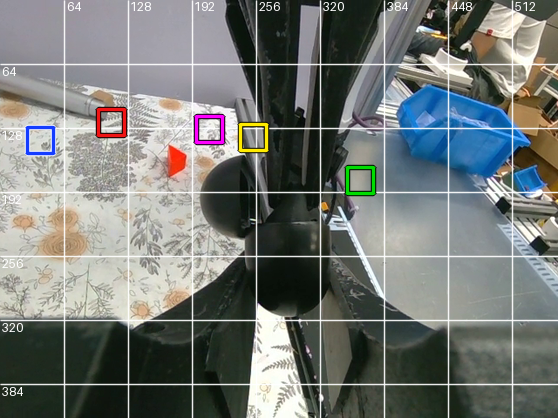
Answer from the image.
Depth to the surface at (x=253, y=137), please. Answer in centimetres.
Approx. 68.8 cm.
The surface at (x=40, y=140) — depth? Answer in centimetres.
Approx. 52.9 cm.
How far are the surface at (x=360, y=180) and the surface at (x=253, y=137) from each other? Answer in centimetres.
Approx. 21.1 cm.
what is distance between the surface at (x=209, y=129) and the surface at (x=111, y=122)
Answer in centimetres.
Approx. 15.6 cm.
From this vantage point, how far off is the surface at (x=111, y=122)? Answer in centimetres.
Approx. 60.7 cm.
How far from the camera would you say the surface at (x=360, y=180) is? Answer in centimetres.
Approx. 68.0 cm.
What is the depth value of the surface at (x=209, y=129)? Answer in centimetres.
Approx. 66.7 cm.
